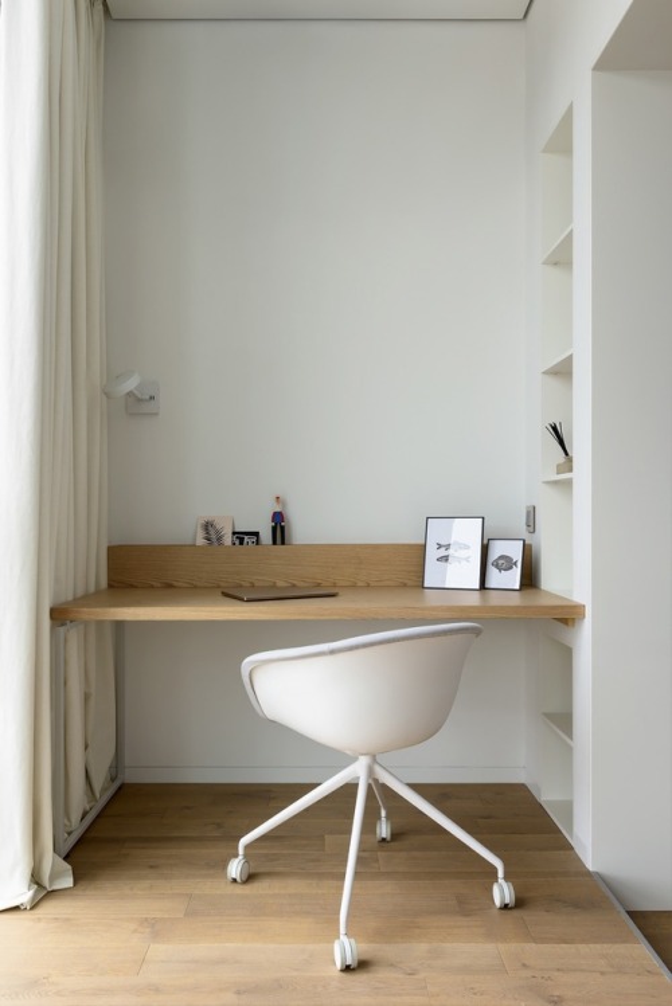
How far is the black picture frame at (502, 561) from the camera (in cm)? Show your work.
Edge pixels: (505, 538), (505, 590)
Physical span ≈ 17.1 cm
Apparent span = 590 − 538 = 52 px
Focal length ≈ 860 px
Depth = focal length × physical span ÷ apparent span = 860 × 17.1 ÷ 52 = 282.8 cm
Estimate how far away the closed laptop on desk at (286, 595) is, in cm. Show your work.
Edge pixels: (223, 596), (337, 591)
Physical span ≈ 33.6 cm
Apparent span = √((337 − 223)² + (596 − 591)²) = 114 px
Depth = focal length × physical span ÷ apparent span = 860 × 33.6 ÷ 114 = 253.5 cm
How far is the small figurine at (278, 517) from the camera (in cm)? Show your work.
Edge pixels: (278, 496), (278, 545)
Physical span ≈ 16.9 cm
Apparent span = 545 − 496 = 49 px
Depth = focal length × physical span ÷ apparent span = 860 × 16.9 ÷ 49 = 296.6 cm
